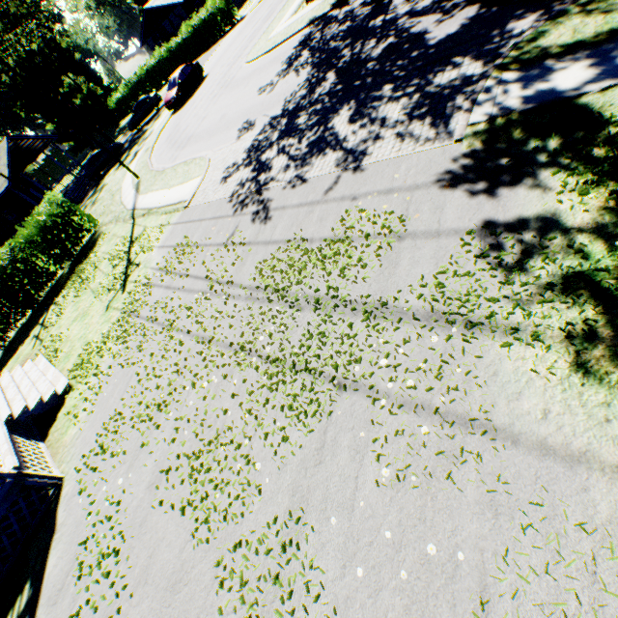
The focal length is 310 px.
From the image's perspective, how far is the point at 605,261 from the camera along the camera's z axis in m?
3.46

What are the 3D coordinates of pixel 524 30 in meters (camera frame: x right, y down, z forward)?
(4.36, -5.63, 6.24)

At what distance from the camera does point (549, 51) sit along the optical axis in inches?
214

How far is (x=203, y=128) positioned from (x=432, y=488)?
1995 cm

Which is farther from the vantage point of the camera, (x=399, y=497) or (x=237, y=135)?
(x=237, y=135)

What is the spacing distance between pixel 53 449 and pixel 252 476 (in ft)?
23.3

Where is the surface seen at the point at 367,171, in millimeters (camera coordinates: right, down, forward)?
(1284, -3025, 6793)

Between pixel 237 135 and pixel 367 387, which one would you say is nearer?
pixel 367 387

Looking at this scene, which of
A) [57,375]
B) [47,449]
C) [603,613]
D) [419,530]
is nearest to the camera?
[603,613]

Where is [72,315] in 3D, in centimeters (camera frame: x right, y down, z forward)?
(-1010, 27, 1322)

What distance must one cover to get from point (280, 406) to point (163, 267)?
7.52 metres

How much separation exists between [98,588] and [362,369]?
564cm

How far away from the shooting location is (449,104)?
6.29 meters

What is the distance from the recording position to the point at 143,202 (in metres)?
16.0

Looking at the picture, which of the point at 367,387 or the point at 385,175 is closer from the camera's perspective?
the point at 367,387

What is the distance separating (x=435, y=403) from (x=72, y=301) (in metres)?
16.1

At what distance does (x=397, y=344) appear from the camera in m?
4.25

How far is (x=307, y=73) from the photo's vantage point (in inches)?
484

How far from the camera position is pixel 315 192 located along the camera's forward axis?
24.7 ft

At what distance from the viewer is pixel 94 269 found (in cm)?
1480

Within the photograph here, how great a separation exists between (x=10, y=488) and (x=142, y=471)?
3.25m

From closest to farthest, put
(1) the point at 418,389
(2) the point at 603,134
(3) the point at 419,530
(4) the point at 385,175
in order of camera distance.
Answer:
(3) the point at 419,530 → (1) the point at 418,389 → (2) the point at 603,134 → (4) the point at 385,175

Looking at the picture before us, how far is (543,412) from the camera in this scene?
3.09m
